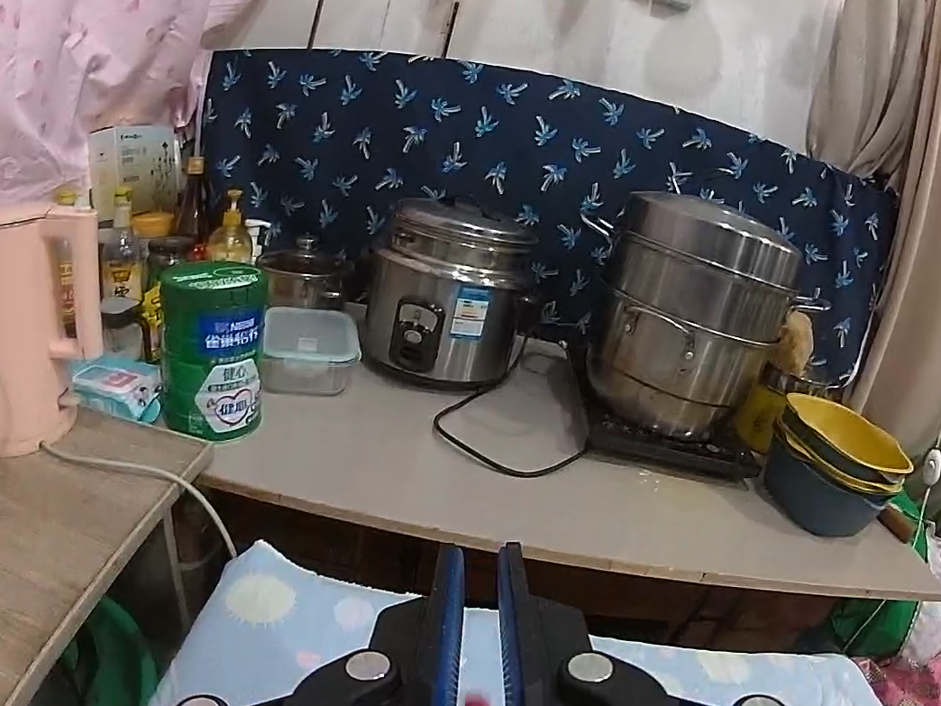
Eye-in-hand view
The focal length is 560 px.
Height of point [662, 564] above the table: 0.0 inches
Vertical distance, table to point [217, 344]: 5.0 inches
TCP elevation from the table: 11.2 inches
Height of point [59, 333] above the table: 5.9 inches
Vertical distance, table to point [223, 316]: 6.2 inches
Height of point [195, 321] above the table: 5.9 inches
